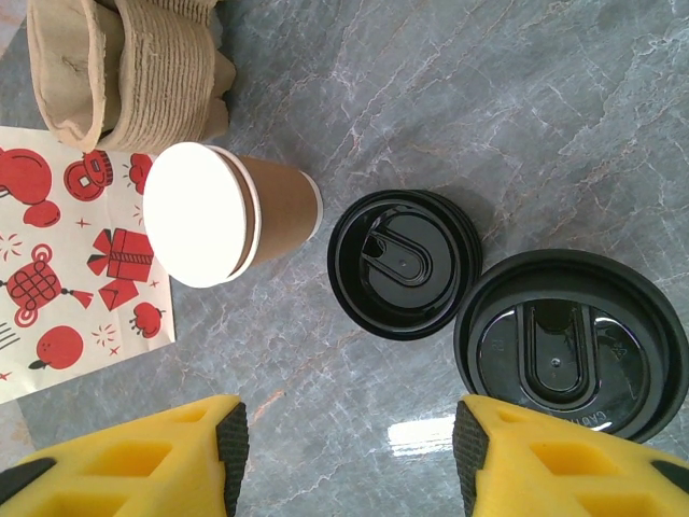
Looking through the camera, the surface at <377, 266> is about 269 millimeters away.
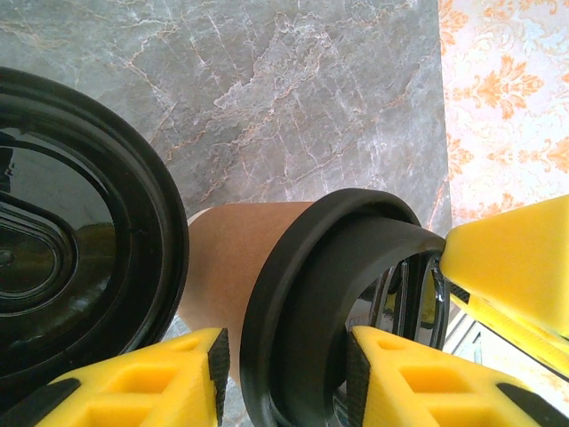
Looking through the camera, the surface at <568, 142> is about 323 millimeters away.
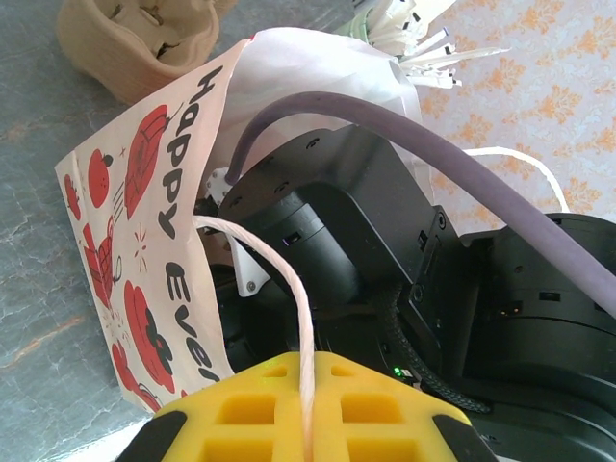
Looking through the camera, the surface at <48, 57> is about 342 millimeters away.
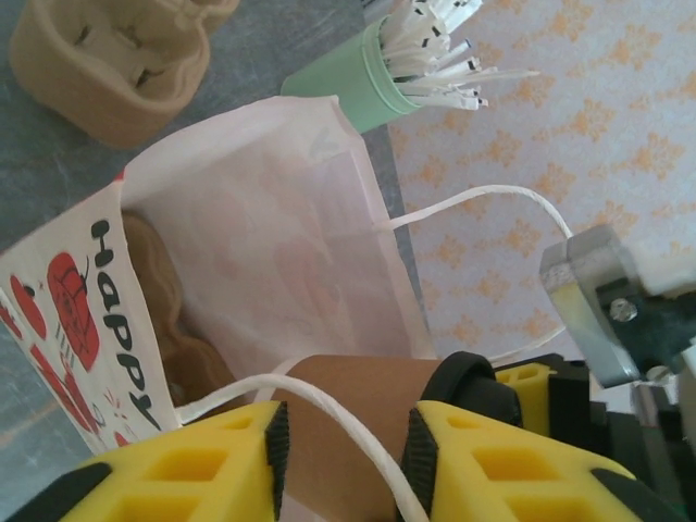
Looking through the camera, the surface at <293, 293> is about 281 millimeters away.
